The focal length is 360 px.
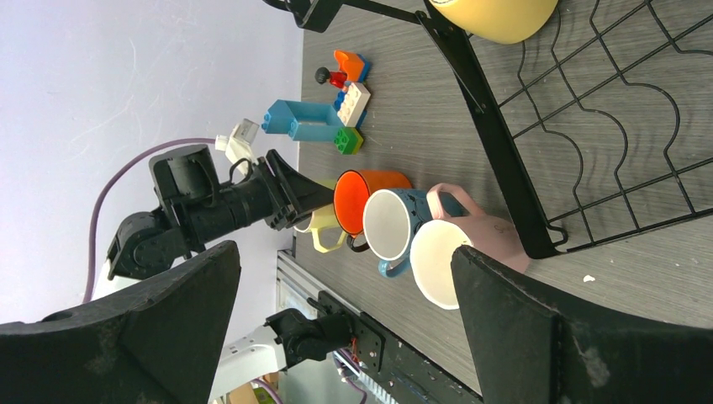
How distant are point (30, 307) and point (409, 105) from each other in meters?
0.737

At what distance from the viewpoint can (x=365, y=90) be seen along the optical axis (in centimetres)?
56.7

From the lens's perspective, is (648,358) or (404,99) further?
(404,99)

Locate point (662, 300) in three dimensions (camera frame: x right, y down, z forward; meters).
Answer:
(0.256, 0.077, 0.297)

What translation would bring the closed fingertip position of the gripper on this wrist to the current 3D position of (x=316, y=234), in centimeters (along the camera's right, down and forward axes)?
(-5.2, 2.5, 41.1)

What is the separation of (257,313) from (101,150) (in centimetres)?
50.4

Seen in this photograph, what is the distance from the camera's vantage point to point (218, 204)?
0.451 m

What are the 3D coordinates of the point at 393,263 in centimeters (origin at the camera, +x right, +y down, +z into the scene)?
(5.2, 7.1, 45.0)

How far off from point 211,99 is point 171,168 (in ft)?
1.227

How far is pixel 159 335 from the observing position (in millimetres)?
86

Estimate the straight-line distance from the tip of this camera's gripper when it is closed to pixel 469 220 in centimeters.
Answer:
23.0

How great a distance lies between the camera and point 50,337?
0.180ft

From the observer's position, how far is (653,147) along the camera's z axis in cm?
27.8

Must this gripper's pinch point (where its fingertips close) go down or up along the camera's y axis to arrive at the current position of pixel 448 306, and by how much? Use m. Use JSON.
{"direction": "down", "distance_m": 0.076}

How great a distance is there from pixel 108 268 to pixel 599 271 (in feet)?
1.681

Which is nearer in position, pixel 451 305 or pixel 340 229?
pixel 451 305

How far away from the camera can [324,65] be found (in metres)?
0.682

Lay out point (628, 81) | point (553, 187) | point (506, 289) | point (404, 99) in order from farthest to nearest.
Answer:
point (404, 99), point (553, 187), point (628, 81), point (506, 289)

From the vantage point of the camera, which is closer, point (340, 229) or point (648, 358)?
point (648, 358)

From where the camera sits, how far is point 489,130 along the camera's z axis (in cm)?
35.0

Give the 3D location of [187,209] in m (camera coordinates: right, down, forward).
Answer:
(-0.195, 0.004, 0.428)

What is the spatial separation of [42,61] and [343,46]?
1.593 feet

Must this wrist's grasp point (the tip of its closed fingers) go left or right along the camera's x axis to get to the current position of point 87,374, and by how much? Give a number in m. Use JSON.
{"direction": "left", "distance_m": 0.043}

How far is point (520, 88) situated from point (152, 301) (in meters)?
0.396

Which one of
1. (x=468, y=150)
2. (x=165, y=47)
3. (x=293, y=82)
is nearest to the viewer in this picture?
(x=468, y=150)

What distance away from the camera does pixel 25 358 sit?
0.051 m

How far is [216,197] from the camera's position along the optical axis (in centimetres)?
44.6
